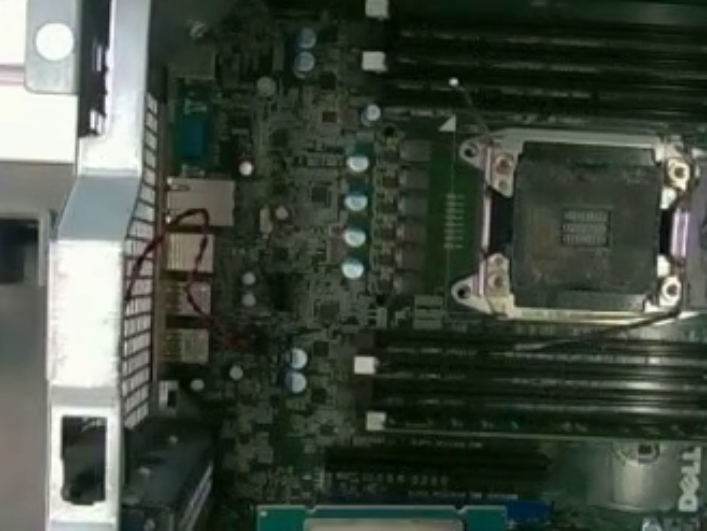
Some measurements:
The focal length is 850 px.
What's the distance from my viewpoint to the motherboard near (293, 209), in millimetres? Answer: approx. 341mm
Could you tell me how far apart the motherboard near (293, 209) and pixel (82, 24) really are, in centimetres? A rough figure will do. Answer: approx. 15cm
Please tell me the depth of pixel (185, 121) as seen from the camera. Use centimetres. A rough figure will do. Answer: approx. 33cm
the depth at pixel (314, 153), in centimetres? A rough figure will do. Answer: approx. 34cm
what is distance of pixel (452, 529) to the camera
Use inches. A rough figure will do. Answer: approx. 6in
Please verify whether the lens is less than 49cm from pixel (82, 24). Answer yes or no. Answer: yes
